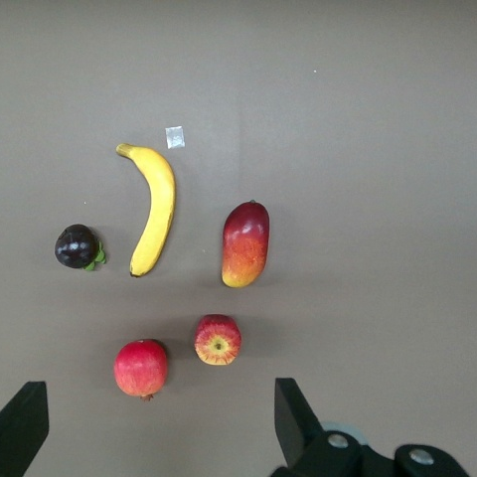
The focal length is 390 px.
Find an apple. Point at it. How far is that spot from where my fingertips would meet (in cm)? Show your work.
Where the fingertips would meet: pixel (163, 388), depth ≈ 16.4 cm
Apple: pixel (219, 338), depth ≈ 52.3 cm
Ahead = object depth - fingertip depth = 52.3 - 16.4 = 35.9 cm
Right of the fingertips ≈ 5.3 cm
Down from the fingertips ≈ 6.7 cm
Total distance = sqrt(ahead^2 + right^2 + down^2) = sqrt(35.9^2 + 5.3^2 + 6.7^2) = 36.9 cm
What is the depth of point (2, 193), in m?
0.573
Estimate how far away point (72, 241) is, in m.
0.534
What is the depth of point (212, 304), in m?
0.580
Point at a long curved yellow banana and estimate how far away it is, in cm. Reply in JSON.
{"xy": [150, 163], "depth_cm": 53.1}
